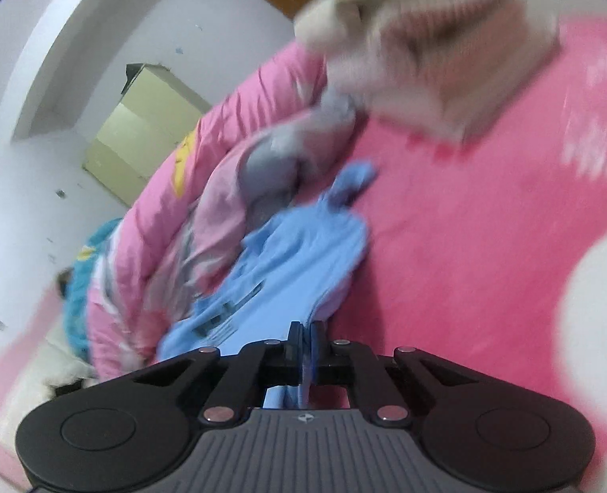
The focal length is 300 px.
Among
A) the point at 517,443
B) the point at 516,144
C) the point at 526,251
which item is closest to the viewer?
the point at 517,443

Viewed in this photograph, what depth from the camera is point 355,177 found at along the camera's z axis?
38.1 centimetres

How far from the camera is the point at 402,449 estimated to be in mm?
44

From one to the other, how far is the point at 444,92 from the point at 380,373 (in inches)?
11.16

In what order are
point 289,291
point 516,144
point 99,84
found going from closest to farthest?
1. point 516,144
2. point 289,291
3. point 99,84

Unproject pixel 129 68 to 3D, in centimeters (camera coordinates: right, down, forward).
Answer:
(-131.4, -136.1, 165.6)

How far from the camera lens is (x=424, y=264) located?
203 mm

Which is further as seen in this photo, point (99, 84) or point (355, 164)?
point (99, 84)

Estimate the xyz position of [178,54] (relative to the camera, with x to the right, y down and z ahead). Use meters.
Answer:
(-1.070, -1.652, 1.983)

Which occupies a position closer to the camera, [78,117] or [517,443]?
[517,443]

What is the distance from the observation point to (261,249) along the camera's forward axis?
47.3 centimetres

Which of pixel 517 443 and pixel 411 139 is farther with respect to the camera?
pixel 411 139

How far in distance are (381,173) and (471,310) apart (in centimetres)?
25.7

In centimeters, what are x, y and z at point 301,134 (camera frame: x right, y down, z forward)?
(-0.3, -17.8, 45.1)

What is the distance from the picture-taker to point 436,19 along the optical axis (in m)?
0.198

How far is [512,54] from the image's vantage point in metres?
0.213

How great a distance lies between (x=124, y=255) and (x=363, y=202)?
531mm

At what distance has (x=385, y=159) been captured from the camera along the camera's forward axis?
0.386 m

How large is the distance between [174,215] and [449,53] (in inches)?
22.50

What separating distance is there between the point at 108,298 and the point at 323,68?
2.309ft

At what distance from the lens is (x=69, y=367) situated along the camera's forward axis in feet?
2.672

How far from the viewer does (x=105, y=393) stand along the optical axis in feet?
0.177

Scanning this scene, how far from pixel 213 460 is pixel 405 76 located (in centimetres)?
29.1
